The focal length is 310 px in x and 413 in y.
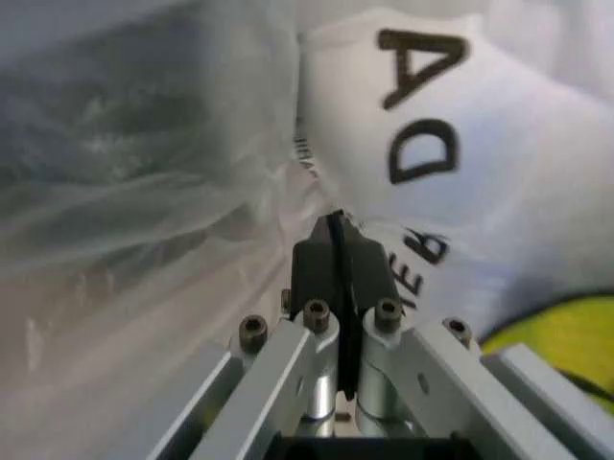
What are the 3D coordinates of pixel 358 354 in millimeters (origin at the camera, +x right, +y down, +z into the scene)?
(17, 28, 98)

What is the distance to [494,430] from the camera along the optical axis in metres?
0.06

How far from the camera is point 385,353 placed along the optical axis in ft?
0.29

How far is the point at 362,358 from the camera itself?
3.75 inches

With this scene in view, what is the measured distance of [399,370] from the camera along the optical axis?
0.08 metres

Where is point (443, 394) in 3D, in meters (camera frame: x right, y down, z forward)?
(0.031, 0.026, 0.069)

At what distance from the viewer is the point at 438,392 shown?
0.07m

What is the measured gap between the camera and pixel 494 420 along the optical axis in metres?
0.06

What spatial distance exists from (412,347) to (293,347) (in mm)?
30

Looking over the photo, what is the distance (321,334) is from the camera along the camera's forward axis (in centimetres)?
9.0

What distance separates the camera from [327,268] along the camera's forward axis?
0.11 m

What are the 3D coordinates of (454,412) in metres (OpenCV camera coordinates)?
(0.032, 0.028, 0.066)

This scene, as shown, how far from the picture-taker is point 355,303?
99 millimetres
